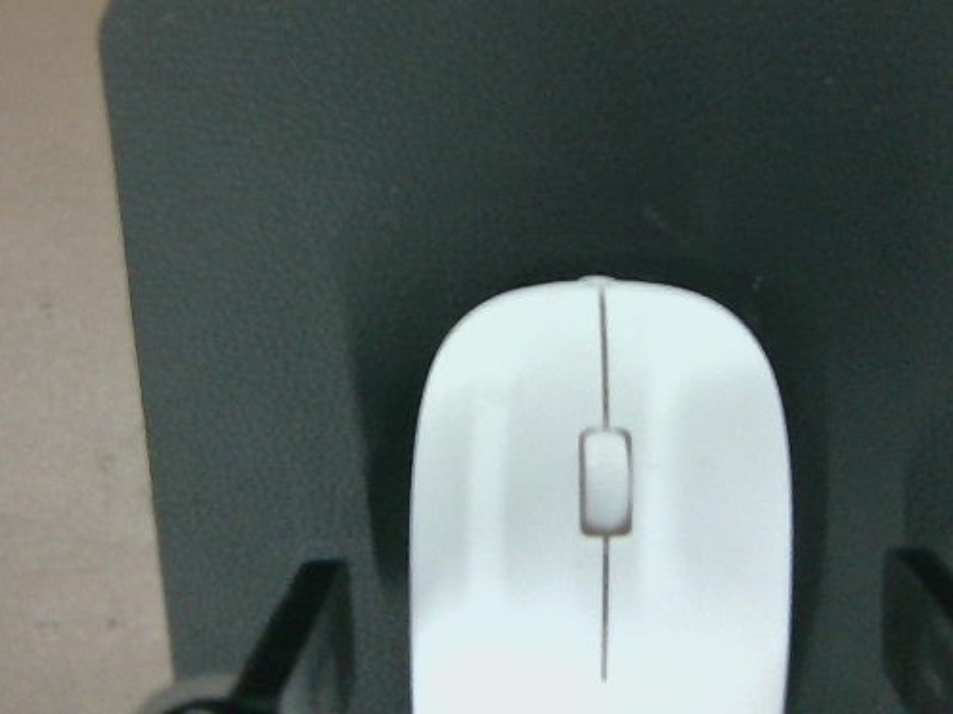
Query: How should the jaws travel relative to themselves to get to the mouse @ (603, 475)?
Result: left by 0.003 meters, up by 0.029 meters and back by 0.027 meters
